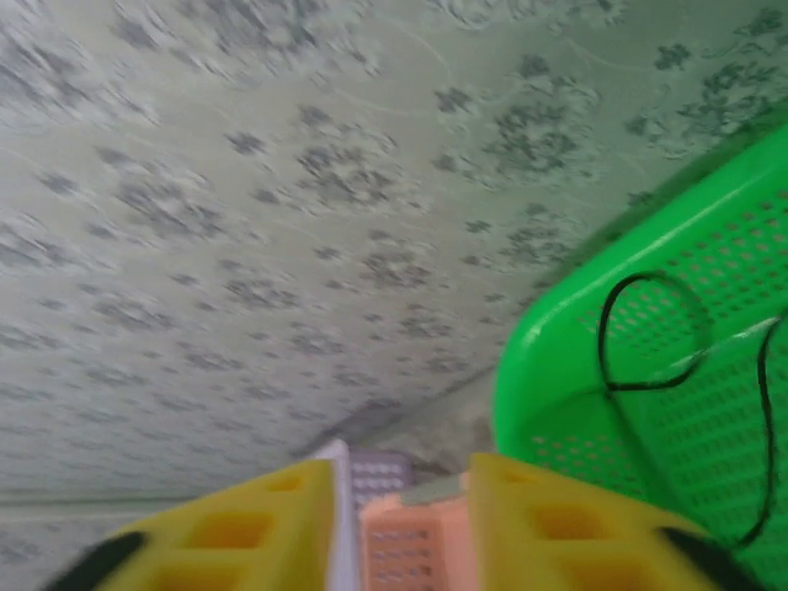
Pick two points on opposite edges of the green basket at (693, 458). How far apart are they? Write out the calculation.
Physical size ≈ 12.2 cm
Opposite edges: (533, 305), (764, 334)
Size in the image = √((764 − 533)² + (334 − 305)²) = 233 px
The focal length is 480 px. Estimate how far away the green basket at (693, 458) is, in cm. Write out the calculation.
Distance = focal length × physical size ÷ size in the image = 480 × 12.2 ÷ 233 = 25.1 cm
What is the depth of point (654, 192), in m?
0.26
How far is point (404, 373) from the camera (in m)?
0.45
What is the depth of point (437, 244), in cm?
27.7
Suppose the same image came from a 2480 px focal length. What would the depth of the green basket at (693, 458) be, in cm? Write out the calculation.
Distance = focal length × physical size ÷ size in the image = 2480 × 12.2 ÷ 233 = 129.9 cm
